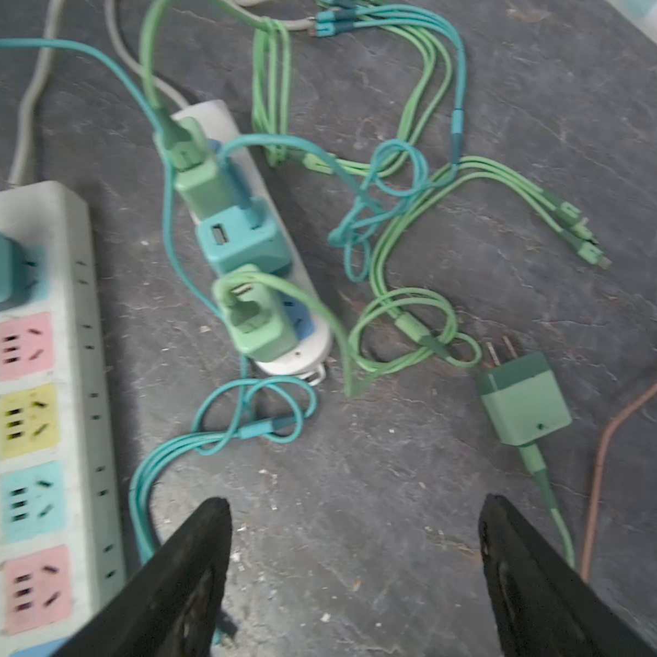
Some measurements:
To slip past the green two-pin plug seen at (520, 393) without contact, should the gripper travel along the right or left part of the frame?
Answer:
Left.
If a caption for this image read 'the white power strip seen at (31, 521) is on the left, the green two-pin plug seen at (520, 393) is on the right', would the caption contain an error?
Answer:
No.
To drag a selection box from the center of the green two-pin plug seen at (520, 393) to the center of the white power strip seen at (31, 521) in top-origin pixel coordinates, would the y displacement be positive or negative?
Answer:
Positive.
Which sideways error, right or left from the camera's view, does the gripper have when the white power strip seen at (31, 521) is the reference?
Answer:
Right.
